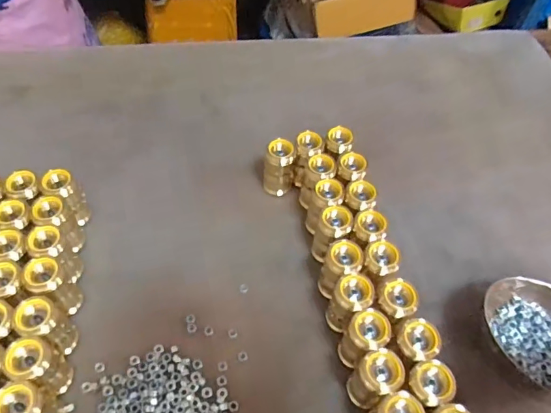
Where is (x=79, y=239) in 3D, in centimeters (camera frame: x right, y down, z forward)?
(-19.3, 3.2, 42.5)

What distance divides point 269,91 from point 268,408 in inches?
14.83

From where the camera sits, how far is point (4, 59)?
0.578 metres

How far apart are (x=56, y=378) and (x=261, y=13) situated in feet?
4.080

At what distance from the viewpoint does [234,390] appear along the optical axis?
0.362m

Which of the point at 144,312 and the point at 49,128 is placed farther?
the point at 49,128

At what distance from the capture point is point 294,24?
51.38 inches

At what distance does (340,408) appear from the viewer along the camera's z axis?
365 mm

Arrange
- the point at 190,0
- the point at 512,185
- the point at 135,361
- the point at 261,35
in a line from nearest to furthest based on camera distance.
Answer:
the point at 135,361 → the point at 512,185 → the point at 190,0 → the point at 261,35

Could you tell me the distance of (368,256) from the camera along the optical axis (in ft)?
1.251

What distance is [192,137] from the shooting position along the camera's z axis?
51.7 centimetres

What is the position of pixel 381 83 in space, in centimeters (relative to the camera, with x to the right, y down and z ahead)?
(13.7, -16.0, 57.1)

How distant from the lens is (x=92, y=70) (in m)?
0.581

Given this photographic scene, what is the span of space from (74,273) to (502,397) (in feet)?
1.271

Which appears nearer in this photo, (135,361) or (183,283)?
(135,361)

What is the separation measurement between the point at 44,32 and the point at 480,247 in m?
0.645

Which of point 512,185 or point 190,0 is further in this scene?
point 190,0

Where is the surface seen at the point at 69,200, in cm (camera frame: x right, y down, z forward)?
(-19.8, -0.5, 41.7)

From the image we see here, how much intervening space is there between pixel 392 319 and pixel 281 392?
0.364 feet

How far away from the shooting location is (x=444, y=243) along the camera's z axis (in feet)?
1.508

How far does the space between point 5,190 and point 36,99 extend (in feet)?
0.636

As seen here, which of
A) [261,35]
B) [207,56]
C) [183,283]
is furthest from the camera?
[261,35]

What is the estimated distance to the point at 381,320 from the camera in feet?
1.136
